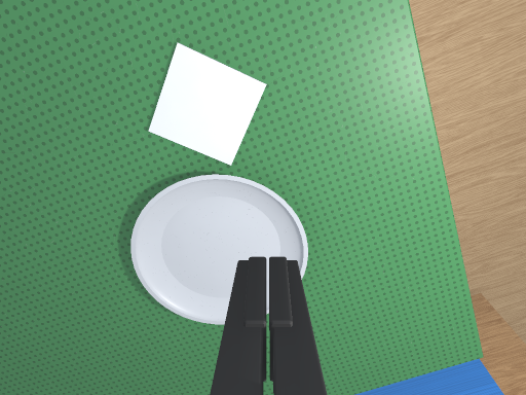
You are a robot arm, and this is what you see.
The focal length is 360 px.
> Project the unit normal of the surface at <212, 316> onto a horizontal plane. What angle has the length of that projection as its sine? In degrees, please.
35
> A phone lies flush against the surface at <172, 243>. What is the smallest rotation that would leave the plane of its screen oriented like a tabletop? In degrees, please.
0
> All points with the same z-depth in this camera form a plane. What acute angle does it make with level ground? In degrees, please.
24
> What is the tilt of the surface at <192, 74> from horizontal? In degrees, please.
0
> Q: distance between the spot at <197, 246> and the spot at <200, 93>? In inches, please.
7
